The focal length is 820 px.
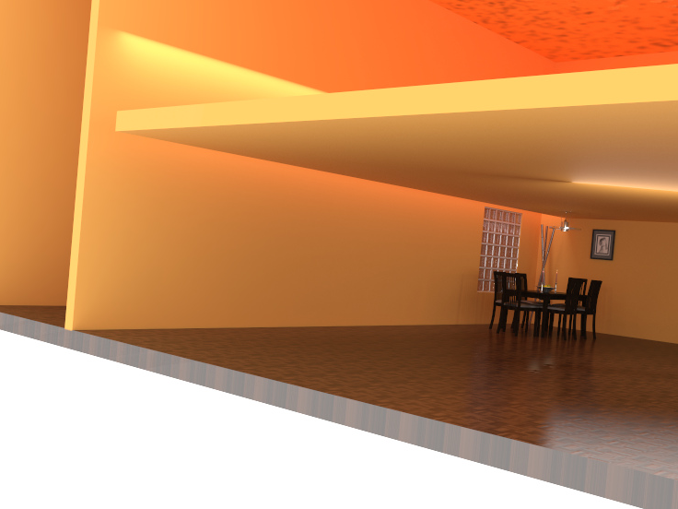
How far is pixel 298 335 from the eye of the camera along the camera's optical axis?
8301mm

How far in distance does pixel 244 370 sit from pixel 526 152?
254 cm

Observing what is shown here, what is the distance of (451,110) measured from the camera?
4.56m

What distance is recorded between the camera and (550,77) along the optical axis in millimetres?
4151

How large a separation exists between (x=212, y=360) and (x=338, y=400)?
1427 mm

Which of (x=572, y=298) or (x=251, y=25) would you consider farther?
(x=572, y=298)

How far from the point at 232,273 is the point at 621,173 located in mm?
3957

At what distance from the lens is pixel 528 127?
4.81 m

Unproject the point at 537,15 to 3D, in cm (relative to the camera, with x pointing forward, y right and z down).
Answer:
(1068, 261, -313)

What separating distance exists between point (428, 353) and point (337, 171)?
2171 mm

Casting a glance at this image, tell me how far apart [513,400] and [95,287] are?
12.8 ft

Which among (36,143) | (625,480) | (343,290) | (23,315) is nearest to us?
(625,480)

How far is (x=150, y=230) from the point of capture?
25.2ft

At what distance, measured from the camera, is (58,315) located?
821 cm

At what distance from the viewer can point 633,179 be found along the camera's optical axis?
686 cm

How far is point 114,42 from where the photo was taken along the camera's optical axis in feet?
23.9

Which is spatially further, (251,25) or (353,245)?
(353,245)

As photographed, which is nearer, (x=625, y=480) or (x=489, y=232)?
(x=625, y=480)

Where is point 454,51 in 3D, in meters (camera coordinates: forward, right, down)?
(10.99, 1.56, -2.73)

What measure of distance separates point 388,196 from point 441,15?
2.59 meters

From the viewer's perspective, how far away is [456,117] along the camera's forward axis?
185 inches

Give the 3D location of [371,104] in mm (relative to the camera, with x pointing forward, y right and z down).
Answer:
(4965, 200, -907)

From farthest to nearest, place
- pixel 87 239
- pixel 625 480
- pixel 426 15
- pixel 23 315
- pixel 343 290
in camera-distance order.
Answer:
1. pixel 426 15
2. pixel 343 290
3. pixel 23 315
4. pixel 87 239
5. pixel 625 480
